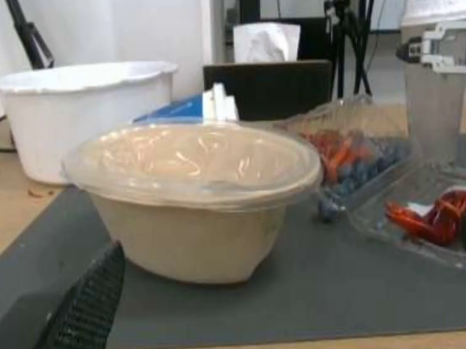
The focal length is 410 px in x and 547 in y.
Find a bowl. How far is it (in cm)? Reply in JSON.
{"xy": [194, 197], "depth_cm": 23.6}
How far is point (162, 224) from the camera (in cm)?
26.5
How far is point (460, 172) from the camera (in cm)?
46.6
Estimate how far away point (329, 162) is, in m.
0.487
